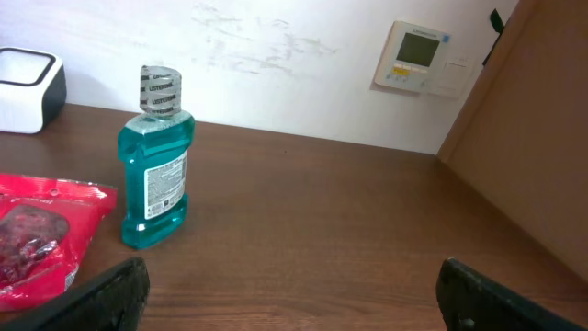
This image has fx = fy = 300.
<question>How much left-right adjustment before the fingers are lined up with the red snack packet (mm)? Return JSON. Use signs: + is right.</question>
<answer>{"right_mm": -216}</answer>
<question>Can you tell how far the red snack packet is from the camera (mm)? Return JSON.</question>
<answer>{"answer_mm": 267}</answer>
